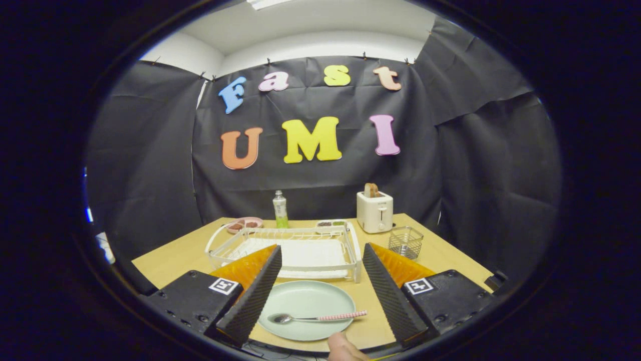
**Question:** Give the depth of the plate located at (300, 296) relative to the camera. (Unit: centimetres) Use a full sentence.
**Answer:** The camera sees the plate located at (300, 296) at a depth of 25.8 cm.

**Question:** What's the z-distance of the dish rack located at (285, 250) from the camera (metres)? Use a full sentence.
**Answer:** The dish rack located at (285, 250) is at a depth of 0.494 m.

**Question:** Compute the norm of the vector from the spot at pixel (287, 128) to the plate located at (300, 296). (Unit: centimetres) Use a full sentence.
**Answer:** The 3D distance between the spot at pixel (287, 128) and the plate located at (300, 296) comes to 99.2 cm.

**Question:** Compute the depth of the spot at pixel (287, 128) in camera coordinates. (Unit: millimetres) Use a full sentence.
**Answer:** In camera coordinates, the spot at pixel (287, 128) has a depth of 956 mm.

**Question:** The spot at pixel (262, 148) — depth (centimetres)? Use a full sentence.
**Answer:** The spot at pixel (262, 148) lies at roughly 95.8 cm from the camera.

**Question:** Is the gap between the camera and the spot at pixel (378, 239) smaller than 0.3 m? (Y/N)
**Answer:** N.

